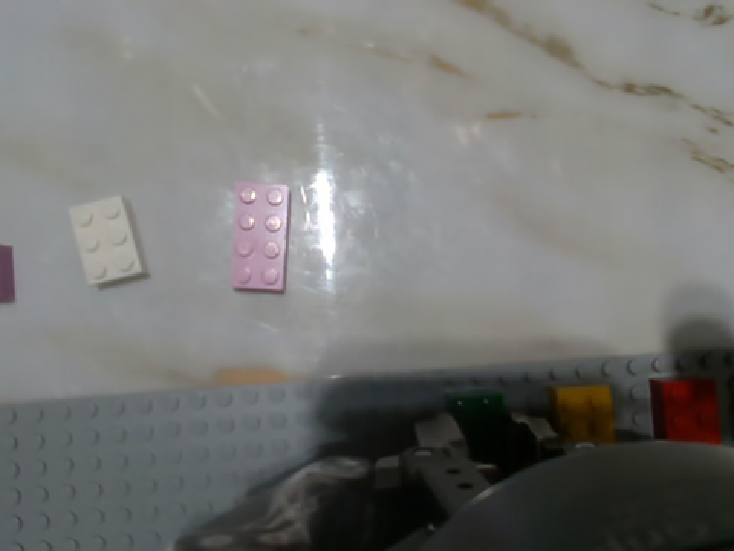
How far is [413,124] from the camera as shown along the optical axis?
0.220m

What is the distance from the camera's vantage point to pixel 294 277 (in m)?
0.215

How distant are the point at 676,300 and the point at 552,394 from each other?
51 mm

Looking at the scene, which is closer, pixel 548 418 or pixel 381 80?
pixel 548 418

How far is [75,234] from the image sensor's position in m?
0.206

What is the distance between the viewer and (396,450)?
0.694 ft

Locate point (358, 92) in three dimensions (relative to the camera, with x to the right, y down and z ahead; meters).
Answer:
(-0.003, -0.058, 0.220)

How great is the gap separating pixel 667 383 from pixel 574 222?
0.056m

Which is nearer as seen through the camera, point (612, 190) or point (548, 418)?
point (548, 418)

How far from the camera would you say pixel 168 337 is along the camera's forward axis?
212 mm

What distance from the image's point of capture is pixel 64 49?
21.5cm

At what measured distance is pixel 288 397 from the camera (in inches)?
8.31

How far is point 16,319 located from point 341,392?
0.332 ft

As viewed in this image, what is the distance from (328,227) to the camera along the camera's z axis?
21.7cm

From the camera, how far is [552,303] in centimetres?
21.9

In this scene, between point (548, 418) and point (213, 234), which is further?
point (213, 234)

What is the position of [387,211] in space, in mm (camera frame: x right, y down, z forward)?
(7, -20, 218)

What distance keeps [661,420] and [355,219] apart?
112 millimetres

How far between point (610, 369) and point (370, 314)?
76 mm

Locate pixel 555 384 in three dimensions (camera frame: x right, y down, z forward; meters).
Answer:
(0.058, 0.034, 0.215)

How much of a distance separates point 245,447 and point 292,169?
8.7 cm
